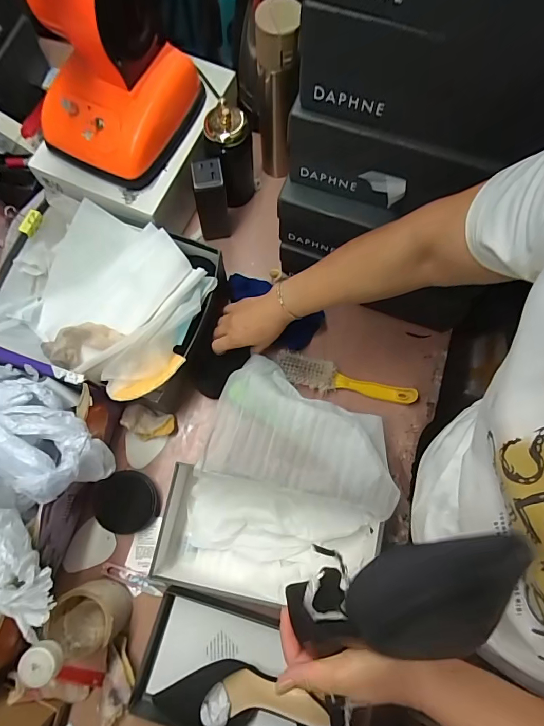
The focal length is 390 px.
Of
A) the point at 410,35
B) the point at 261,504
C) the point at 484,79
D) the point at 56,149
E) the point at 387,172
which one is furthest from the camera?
the point at 56,149

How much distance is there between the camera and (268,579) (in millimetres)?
533

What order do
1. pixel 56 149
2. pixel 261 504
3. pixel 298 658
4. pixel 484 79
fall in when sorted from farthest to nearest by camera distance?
pixel 56 149 → pixel 261 504 → pixel 484 79 → pixel 298 658

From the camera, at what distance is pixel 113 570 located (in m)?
0.553

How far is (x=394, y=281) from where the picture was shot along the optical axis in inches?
17.67

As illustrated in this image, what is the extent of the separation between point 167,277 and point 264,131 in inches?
15.94

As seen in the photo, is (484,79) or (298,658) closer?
(298,658)

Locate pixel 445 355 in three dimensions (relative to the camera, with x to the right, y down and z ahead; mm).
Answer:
(288, -7, 663)

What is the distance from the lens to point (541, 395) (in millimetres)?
251

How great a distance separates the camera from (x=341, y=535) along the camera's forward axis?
0.541 m

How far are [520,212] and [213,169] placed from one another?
1.459ft

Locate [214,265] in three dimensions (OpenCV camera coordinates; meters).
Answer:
(-0.093, -0.149, 0.640)

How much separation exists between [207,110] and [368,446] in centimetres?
58.7

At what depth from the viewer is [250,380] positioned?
56.0 centimetres

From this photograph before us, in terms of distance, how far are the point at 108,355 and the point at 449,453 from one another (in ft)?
1.483

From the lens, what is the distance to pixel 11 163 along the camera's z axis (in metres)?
0.713

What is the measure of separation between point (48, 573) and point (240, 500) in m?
0.258

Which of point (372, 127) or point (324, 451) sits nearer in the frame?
point (372, 127)

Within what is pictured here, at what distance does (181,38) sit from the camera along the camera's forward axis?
795 millimetres

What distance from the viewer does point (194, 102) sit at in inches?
25.74

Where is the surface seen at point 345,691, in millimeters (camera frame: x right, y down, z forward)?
(58, 261, 281)

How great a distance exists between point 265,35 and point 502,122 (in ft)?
1.060
